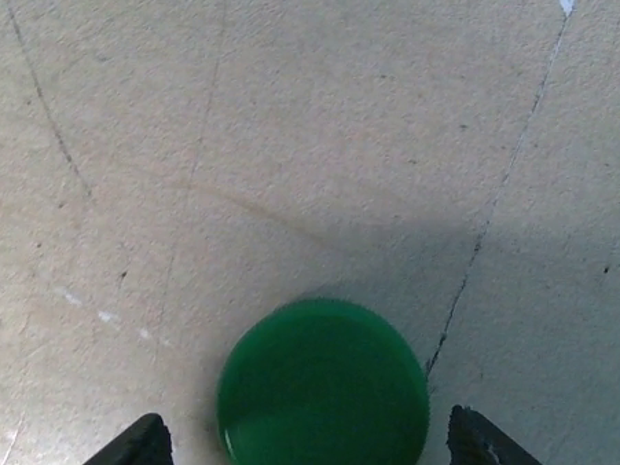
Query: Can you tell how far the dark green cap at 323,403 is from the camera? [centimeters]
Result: 9.6 centimeters
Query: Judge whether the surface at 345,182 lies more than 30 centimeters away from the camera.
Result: no
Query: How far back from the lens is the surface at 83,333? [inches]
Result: 4.3 inches
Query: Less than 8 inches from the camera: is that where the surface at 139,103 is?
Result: yes
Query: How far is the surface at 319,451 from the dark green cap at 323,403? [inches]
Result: 0.3 inches
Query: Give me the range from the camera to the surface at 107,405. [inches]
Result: 4.2 inches
